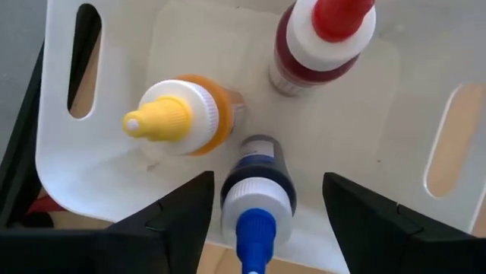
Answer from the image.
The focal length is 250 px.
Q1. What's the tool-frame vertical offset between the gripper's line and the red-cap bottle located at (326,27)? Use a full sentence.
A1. Measured in the wrist cam image, the red-cap bottle located at (326,27)'s vertical distance from the end effector's aim line is 2.4 inches up.

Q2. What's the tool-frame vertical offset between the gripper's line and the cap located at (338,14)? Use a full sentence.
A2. Measured in the wrist cam image, the cap located at (338,14)'s vertical distance from the end effector's aim line is 2.6 inches up.

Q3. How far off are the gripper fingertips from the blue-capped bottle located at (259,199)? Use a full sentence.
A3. The Euclidean distance from the gripper fingertips to the blue-capped bottle located at (259,199) is 0.9 inches.

